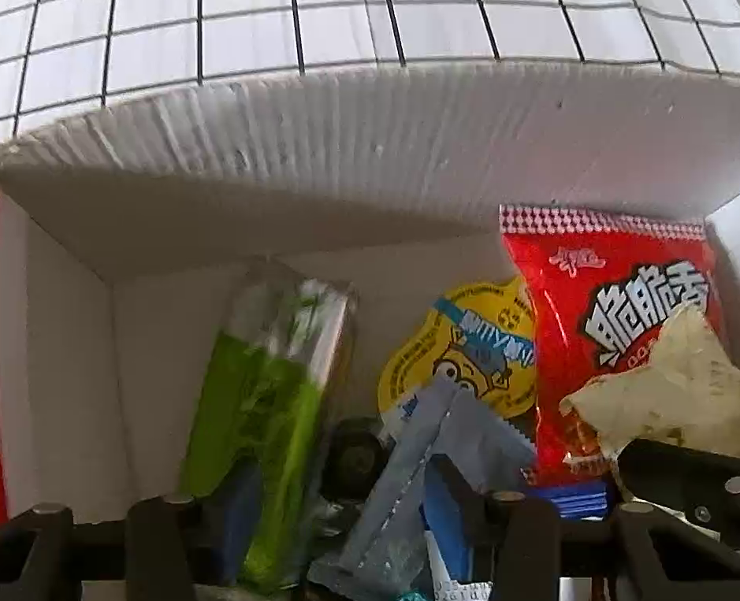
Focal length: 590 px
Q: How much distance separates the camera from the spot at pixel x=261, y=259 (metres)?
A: 0.224 metres
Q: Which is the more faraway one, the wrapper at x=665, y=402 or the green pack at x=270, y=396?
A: the green pack
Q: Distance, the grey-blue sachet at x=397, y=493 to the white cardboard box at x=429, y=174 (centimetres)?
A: 10.4 centimetres
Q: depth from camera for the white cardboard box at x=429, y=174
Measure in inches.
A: 7.2 inches
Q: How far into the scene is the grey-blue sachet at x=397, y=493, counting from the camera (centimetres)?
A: 19.0 centimetres
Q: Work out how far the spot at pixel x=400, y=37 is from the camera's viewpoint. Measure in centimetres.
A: 26.2 centimetres
